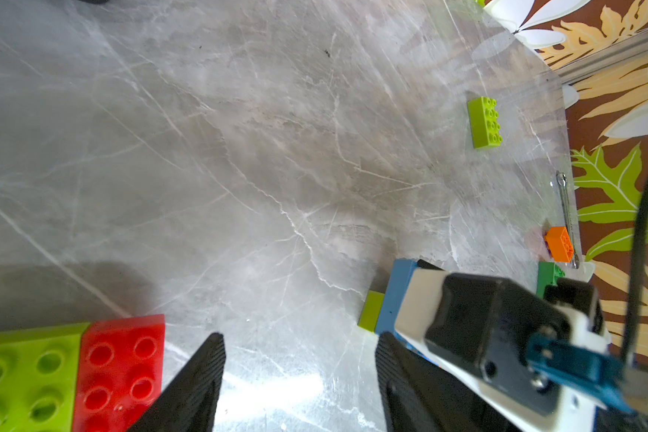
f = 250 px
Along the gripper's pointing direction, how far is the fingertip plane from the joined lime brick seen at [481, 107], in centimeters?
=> Approximately 29.9 cm
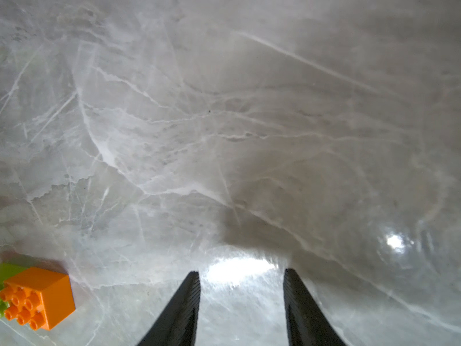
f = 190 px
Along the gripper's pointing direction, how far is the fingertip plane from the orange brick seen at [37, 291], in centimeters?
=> Approximately 3.0 cm
